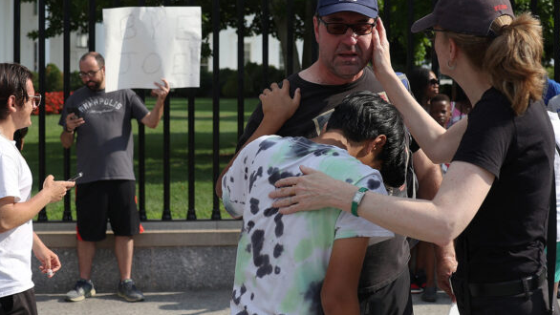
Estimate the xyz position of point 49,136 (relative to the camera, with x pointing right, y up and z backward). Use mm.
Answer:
(-5574, 496, -20876)

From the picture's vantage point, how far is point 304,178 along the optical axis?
7.60ft

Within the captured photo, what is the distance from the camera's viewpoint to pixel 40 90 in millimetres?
6341

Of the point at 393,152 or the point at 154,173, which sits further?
the point at 154,173

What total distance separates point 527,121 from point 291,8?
13.5 feet

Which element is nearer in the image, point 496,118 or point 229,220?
point 496,118

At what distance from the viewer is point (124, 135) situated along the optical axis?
6.65 m

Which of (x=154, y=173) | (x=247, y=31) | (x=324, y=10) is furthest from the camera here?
(x=247, y=31)

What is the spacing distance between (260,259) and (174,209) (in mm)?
8082

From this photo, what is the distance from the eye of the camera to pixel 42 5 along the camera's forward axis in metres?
6.54

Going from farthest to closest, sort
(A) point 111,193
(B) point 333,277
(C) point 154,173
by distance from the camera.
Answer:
(C) point 154,173
(A) point 111,193
(B) point 333,277

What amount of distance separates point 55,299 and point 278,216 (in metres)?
4.49

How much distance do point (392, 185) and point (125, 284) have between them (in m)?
3.92

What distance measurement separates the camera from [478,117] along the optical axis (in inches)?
95.6

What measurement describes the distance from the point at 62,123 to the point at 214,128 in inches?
46.3

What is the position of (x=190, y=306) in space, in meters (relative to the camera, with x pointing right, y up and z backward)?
(-0.64, -1.07, -6.20)

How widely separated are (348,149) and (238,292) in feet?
1.78

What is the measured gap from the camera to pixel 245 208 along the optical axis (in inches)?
98.7

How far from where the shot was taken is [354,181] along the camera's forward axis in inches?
94.0

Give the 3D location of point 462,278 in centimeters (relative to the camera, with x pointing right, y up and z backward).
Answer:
(55, -37, -261)

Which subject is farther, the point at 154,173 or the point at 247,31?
the point at 247,31

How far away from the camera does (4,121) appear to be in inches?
142

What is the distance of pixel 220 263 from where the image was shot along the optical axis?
6.57 meters
